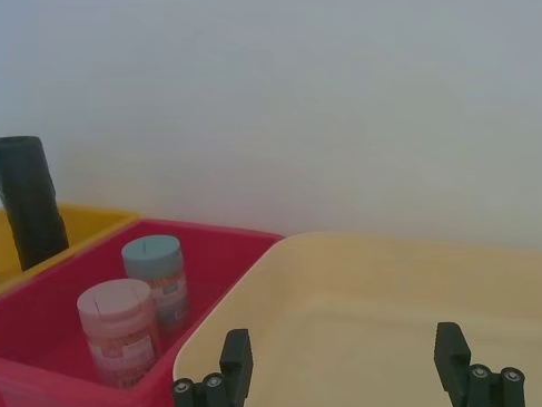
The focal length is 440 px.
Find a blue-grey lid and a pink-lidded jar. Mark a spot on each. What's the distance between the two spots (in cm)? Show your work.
Blue-grey lid: pixel (154, 257), depth ~ 36.8 cm
Pink-lidded jar: pixel (117, 308), depth ~ 29.8 cm
Difference across the image ~ 3.5 cm
Depth difference = 36.8 - 29.8 = 7.0 cm
Distance = sqrt(difference across the image**2 + depth difference**2) = sqrt(3.5**2 + 7.0**2) = 7.8 cm
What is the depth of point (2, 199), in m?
0.409
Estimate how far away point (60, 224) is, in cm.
44.1
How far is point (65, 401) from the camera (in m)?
0.245
